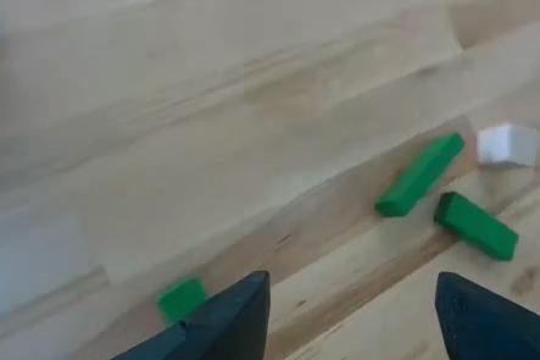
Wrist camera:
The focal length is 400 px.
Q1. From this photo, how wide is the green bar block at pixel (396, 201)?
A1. Approx. 2.2 centimetres.

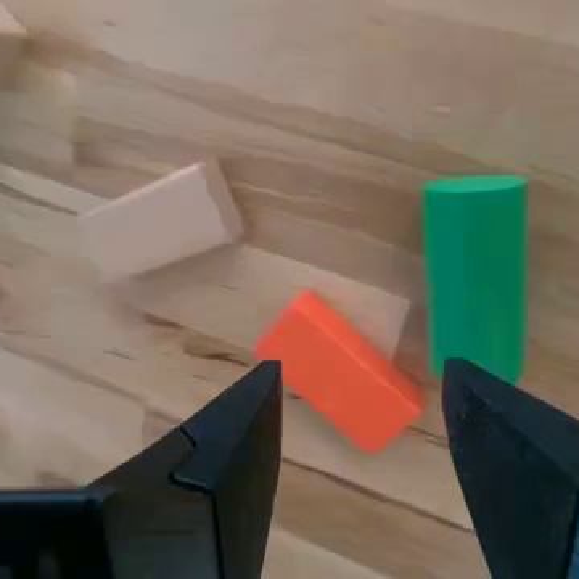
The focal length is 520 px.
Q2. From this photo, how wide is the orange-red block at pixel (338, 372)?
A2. Approx. 3.1 centimetres.

